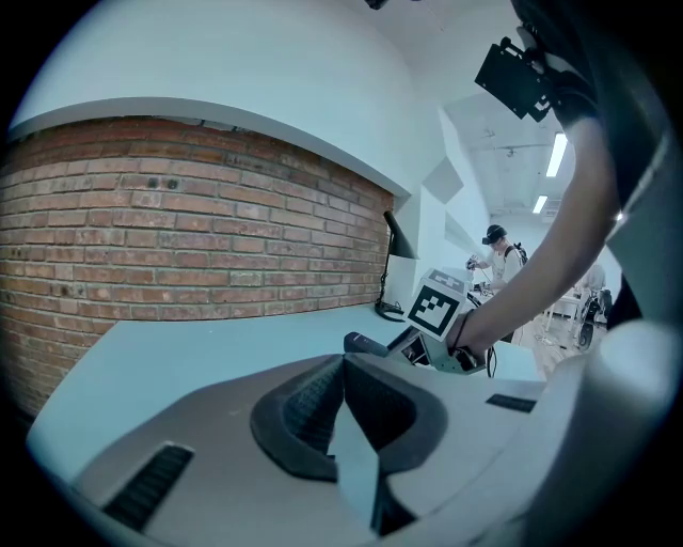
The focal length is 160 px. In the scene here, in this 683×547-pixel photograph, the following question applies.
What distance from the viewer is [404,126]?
72.7 cm

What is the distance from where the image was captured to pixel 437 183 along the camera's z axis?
81.2 cm

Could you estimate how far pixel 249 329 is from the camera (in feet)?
1.499

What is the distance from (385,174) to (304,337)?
30.04 inches

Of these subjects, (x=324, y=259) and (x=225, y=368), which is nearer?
(x=225, y=368)

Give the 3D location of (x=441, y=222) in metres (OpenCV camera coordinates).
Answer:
(0.702, -0.338, 0.978)

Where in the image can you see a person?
(499, 258)

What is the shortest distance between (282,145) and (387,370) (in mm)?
742

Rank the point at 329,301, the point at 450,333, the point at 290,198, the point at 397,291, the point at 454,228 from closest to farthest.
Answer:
the point at 450,333 < the point at 290,198 < the point at 329,301 < the point at 397,291 < the point at 454,228

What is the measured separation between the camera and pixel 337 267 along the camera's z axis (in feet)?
2.471

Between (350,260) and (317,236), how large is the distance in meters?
0.215

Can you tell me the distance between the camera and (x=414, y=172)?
31.45 inches

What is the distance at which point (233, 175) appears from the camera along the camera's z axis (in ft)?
1.447

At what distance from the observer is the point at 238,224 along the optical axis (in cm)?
48.2

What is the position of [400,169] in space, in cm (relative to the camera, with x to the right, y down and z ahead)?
(32.4, -54.1, 73.8)

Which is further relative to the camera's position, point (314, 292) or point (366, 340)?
point (314, 292)

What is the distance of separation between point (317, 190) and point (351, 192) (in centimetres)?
19.4

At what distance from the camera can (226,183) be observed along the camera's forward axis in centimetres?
43.4
